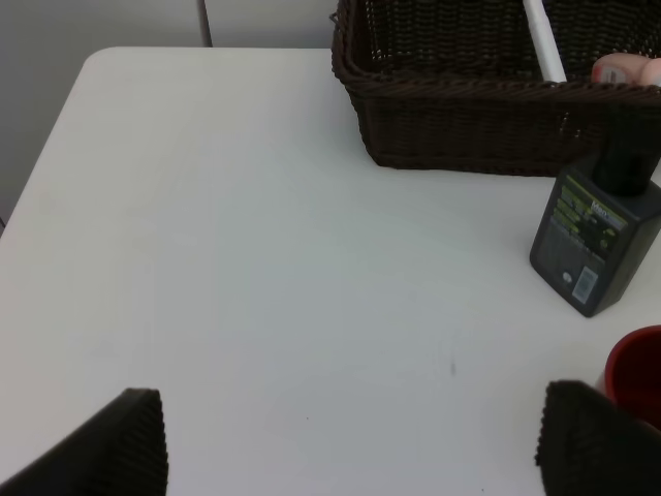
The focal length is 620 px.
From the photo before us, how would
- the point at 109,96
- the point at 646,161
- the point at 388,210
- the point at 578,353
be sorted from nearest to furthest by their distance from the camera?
1. the point at 646,161
2. the point at 578,353
3. the point at 388,210
4. the point at 109,96

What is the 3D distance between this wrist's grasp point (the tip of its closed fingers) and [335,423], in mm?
290

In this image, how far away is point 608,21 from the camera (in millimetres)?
621

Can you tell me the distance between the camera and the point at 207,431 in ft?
1.299

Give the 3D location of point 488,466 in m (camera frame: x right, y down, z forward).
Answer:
(0.093, 0.132, 0.388)

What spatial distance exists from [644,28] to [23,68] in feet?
2.229

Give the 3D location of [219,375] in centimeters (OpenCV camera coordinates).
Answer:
(-7.8, 8.3, 42.1)

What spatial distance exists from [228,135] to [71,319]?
0.225 metres

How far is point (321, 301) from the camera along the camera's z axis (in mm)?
462

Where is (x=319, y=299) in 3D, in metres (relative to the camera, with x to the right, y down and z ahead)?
(-0.012, 0.035, 0.463)

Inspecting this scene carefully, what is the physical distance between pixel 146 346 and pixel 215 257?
89 mm

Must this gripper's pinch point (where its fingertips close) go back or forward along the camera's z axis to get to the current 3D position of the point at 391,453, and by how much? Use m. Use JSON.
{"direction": "forward", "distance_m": 0.267}

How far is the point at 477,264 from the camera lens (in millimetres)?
489

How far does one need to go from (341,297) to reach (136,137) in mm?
258

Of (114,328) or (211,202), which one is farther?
(211,202)

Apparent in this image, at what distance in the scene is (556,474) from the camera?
117 millimetres

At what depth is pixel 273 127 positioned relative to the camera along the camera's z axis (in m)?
0.592

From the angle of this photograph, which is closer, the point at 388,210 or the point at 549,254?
the point at 549,254

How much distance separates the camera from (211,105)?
0.612m

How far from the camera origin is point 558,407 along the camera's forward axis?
0.114 metres

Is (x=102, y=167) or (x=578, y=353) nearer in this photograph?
(x=578, y=353)

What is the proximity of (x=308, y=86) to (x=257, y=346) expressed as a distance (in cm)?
30.8

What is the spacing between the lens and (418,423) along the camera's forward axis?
404 millimetres

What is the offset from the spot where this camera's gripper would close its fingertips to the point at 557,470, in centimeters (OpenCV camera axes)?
(3.7, 1.0, -0.8)

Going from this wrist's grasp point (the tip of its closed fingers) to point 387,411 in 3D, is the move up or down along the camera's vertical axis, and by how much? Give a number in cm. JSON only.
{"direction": "down", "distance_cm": 7.4}

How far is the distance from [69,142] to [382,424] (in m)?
0.381

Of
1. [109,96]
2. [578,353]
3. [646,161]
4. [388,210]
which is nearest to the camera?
[646,161]
